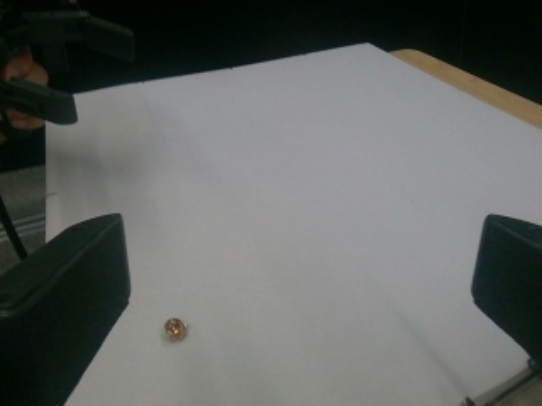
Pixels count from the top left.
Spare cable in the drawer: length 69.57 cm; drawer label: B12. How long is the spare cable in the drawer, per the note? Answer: The spare cable is 69.57 cm long.
nearer the camera? the spot at pixel (244, 361) or the spot at pixel (466, 44) Answer: spot at pixel (244, 361)
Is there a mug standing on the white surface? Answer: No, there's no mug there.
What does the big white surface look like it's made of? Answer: It looks like a sheet of paper or smooth white board.
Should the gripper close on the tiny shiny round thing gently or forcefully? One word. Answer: Gently
